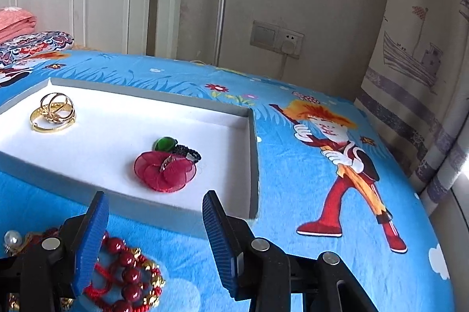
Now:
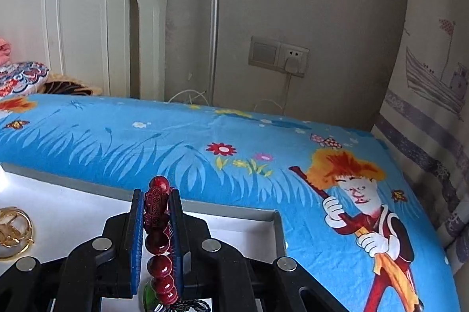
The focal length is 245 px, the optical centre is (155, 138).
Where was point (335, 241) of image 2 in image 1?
[301, 147]
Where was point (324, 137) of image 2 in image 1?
[304, 95]
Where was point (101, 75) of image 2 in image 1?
[120, 47]
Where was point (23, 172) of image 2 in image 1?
[69, 83]
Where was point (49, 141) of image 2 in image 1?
[83, 75]
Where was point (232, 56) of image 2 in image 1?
[236, 36]
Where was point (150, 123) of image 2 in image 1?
[163, 70]
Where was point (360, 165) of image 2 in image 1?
[334, 116]
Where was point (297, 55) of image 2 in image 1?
[293, 39]
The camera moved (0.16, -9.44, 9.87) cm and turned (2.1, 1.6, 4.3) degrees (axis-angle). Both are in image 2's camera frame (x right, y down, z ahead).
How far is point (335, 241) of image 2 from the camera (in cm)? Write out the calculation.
In image 1: (301, 147)
Lens distortion: too large to triangulate
Depth: about 17.7 cm
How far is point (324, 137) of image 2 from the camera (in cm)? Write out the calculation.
In image 1: (304, 95)
Lens distortion: too large to triangulate
Depth: about 34.3 cm
